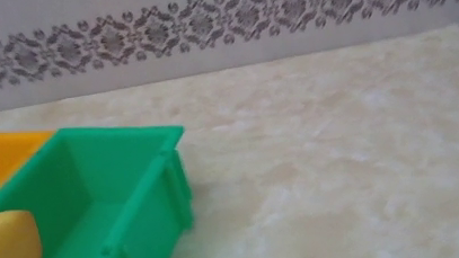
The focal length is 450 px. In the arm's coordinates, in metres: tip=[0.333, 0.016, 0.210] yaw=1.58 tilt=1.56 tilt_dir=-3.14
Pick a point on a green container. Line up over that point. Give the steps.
Green container: pixel (105, 193)
Going straight down, the gripper lands: below the picture
Error right in the picture ≈ -0.167 m
Error up in the picture ≈ 0.235 m
Picture right, in the arm's axes = (cos(yaw), sin(yaw)) = (cos(1.58), sin(1.58)) = (-0.009, 1.000)
Picture up, in the arm's axes = (-sin(yaw), cos(yaw)) = (-1.000, -0.009)
Move = error right × picture right + error up × picture up = -0.167 × (-0.009, 1.000) + 0.235 × (-1.000, -0.009) = (-0.233, -0.169) m
New position = tip + move = (0.333, 0.016) + (-0.233, -0.169) = (0.100, -0.153) m
Distance to move = √((-0.233)² + (-0.169)²) = 0.288 m
Lined up already (within 0.02 m)? 0.288 ≥ 0.02, so no
